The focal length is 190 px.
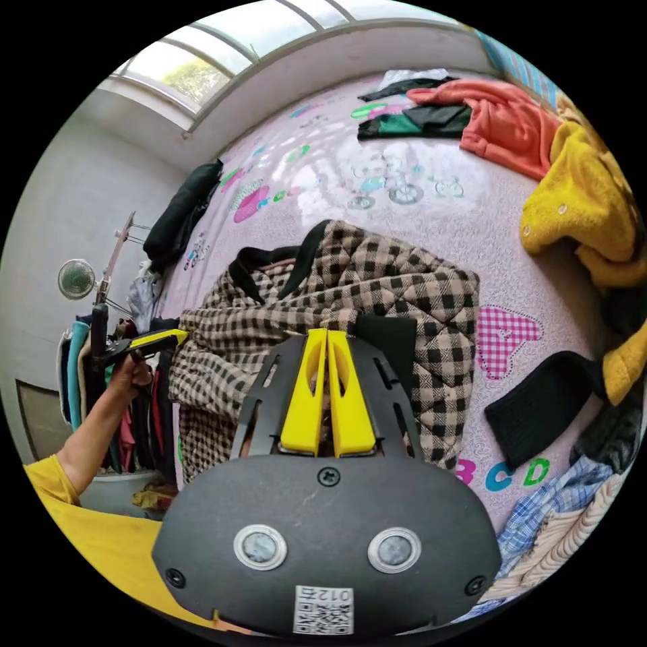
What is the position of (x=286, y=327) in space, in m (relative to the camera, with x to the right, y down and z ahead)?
(-0.042, -0.003, 0.225)

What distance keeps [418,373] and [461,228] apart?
21.9 cm

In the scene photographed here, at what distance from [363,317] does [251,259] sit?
0.284 meters

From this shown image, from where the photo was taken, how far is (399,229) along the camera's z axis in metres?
0.246

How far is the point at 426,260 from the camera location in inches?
7.03

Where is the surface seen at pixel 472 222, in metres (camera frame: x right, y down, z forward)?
(0.215, -0.153, 0.194)

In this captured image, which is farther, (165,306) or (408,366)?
(165,306)

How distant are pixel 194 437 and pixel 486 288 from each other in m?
0.592

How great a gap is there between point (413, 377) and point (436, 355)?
0.094 feet

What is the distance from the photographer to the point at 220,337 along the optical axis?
280mm

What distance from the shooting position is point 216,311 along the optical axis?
30.0cm

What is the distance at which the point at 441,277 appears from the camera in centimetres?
15.2

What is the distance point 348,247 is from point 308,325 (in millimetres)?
107

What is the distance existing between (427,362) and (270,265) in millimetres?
313

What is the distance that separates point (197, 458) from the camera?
1.025 ft

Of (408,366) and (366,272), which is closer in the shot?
(408,366)

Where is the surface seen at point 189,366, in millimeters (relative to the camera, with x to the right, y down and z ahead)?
(-260, 73, 314)

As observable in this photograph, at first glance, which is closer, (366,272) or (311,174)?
(366,272)

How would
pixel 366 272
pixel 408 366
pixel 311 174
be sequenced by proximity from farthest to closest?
pixel 311 174, pixel 366 272, pixel 408 366

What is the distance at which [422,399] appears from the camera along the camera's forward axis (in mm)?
148

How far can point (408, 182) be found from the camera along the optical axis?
0.824ft

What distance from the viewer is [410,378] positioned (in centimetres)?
14.7

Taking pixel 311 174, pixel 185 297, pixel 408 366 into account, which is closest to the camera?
pixel 408 366
